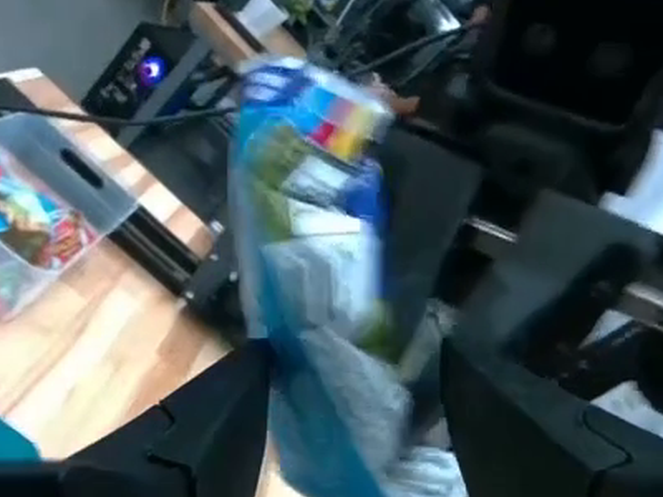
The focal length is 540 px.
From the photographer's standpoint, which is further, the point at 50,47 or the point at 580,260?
the point at 50,47

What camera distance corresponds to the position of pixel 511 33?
15.2cm

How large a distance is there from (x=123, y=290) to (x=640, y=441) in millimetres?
580

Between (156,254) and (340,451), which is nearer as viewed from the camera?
(340,451)

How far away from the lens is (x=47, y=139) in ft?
1.797

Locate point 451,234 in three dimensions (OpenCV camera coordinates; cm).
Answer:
(3.1, -0.4, 14.2)

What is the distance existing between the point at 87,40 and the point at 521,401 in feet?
11.310

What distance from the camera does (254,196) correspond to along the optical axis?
96 mm

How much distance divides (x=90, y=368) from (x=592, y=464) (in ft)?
1.618

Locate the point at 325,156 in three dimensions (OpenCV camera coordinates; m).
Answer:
(-0.001, -0.016, 0.097)

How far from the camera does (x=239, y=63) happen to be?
1881 millimetres

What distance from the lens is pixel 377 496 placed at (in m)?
0.105

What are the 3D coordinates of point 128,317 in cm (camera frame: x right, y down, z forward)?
(-21.6, 7.3, 55.9)

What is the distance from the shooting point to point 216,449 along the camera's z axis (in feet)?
0.213

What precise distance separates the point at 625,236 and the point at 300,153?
0.089 metres

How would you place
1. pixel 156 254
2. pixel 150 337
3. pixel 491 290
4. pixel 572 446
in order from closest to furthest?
pixel 572 446, pixel 491 290, pixel 150 337, pixel 156 254

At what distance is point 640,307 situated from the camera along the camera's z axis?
0.484ft

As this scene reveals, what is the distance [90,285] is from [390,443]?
1.687ft

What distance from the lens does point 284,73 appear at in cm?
10.0

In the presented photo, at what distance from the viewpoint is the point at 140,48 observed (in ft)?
8.021

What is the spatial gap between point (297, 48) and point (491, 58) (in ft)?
6.902

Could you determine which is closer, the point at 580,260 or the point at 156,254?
the point at 580,260

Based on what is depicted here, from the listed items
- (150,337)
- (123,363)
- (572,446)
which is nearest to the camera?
(572,446)
